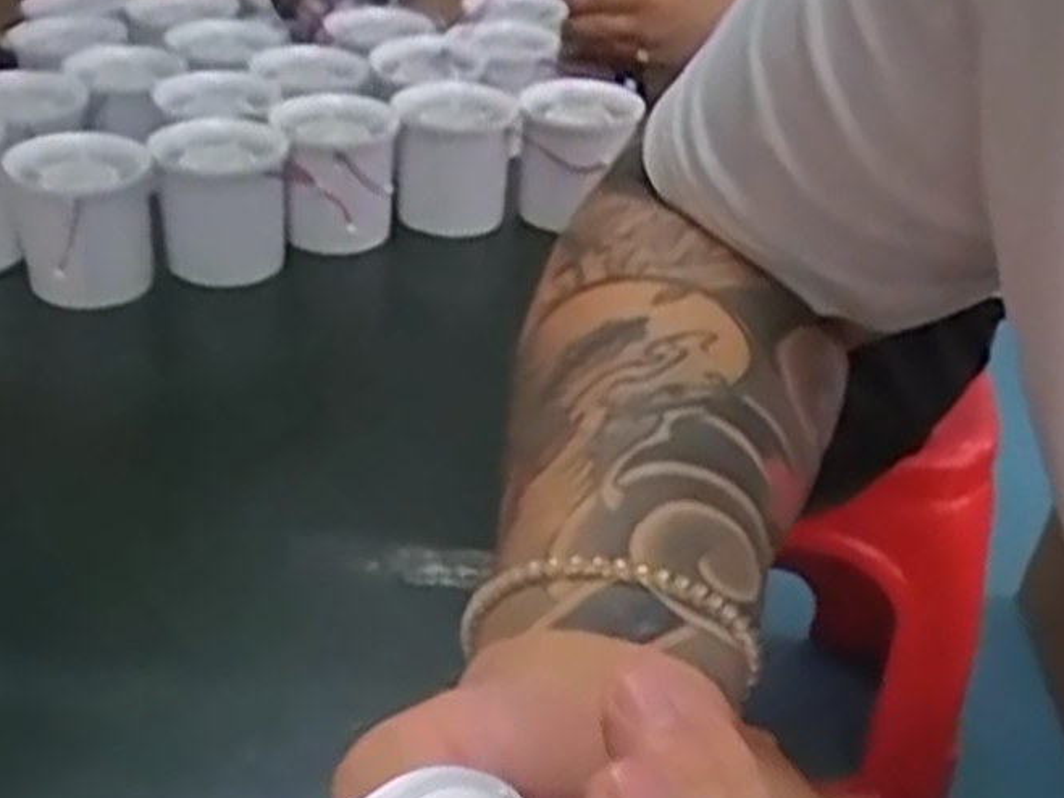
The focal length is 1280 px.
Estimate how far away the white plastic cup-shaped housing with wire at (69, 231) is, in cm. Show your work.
Edge pixels: (78, 132), (78, 309)
Real size ≈ 7.4 cm
Apparent size = 309 − 132 = 177 px
Distance = focal length × real size / apparent size = 1280 × 7.4 / 177 = 53.5 cm
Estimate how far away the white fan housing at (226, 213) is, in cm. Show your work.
Edge pixels: (217, 117), (217, 288)
Real size ≈ 7.3 cm
Apparent size = 288 − 117 = 171 px
Distance = focal length × real size / apparent size = 1280 × 7.3 / 171 = 54.6 cm
